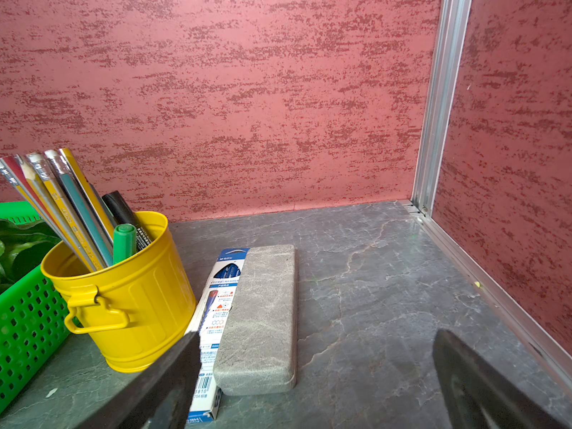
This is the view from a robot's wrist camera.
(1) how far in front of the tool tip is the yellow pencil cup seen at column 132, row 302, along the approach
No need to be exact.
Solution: 8 centimeters
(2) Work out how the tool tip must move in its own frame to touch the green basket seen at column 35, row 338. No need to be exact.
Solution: 26 centimeters left, 11 centimeters down, 8 centimeters forward
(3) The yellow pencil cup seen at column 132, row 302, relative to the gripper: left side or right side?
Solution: left
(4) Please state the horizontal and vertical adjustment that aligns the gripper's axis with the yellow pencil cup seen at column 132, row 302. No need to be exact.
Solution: 15 centimeters left, 7 centimeters down
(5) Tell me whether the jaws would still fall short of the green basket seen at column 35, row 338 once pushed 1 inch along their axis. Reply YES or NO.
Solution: YES
